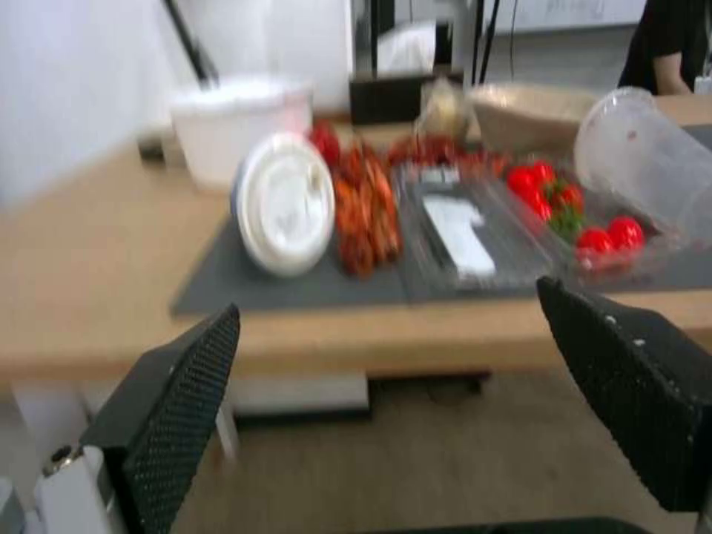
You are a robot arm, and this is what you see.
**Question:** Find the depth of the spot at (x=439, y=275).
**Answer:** I'd estimate 26.3 centimetres.

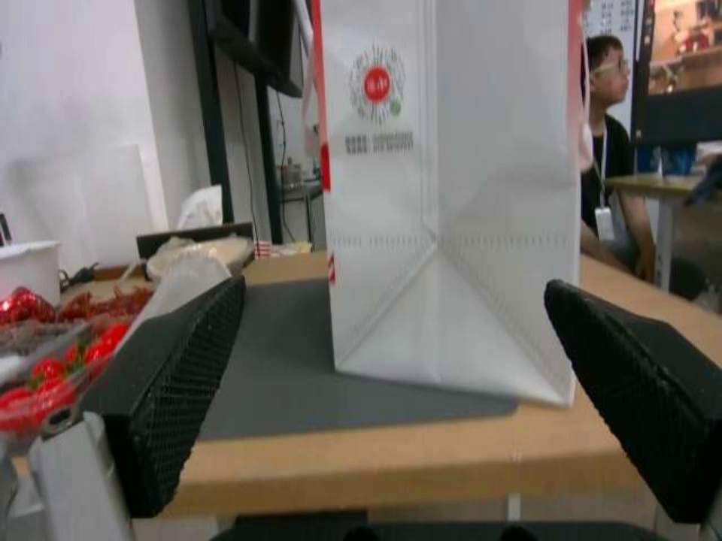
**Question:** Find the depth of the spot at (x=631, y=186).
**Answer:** I'd estimate 125.0 centimetres.

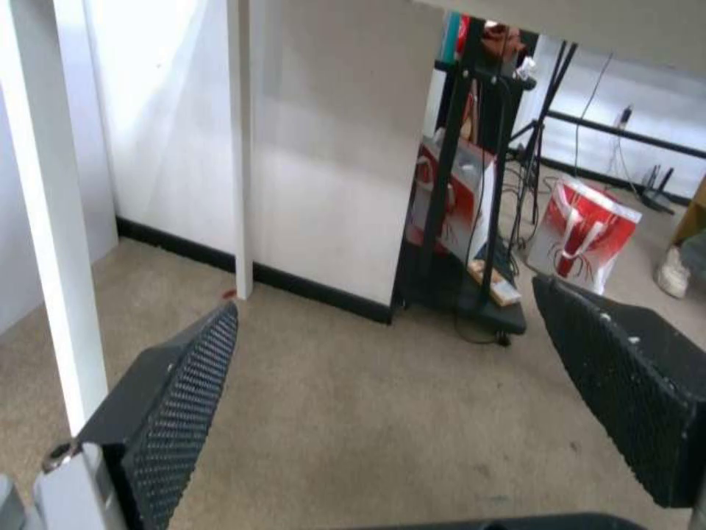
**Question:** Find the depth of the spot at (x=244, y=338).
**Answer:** I'd estimate 93.2 centimetres.

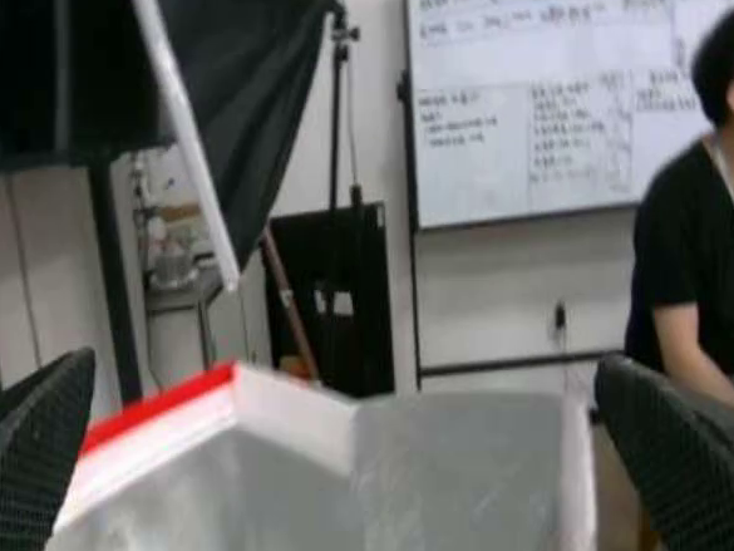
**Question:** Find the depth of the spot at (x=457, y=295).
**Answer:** I'd estimate 275.4 centimetres.

